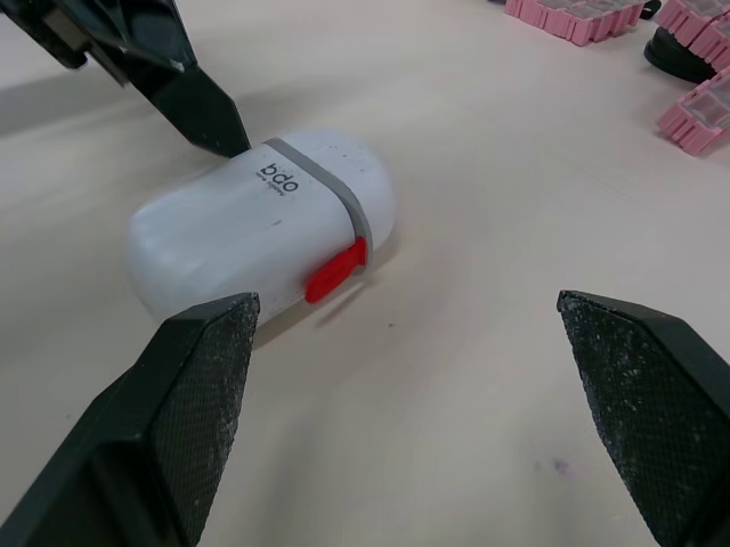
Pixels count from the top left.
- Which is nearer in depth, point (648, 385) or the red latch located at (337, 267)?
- Point (648, 385)
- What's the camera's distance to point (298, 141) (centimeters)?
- About 17.8 centimetres
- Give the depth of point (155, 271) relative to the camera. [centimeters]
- About 13.6 centimetres
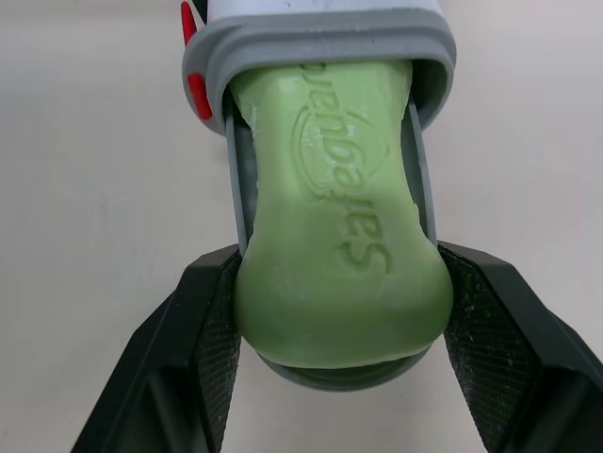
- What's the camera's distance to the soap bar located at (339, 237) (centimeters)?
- About 7.7 centimetres
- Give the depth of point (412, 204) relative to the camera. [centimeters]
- About 8.3 centimetres
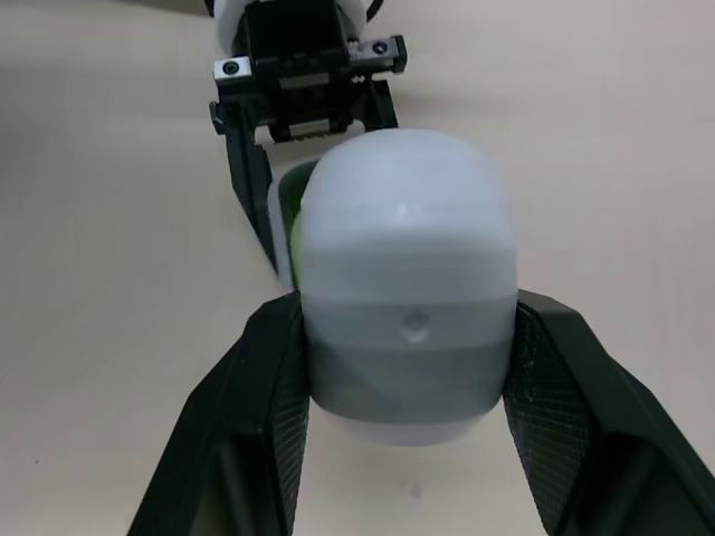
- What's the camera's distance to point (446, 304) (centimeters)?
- About 7.5 centimetres
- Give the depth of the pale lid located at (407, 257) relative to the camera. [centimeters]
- About 7.3 centimetres
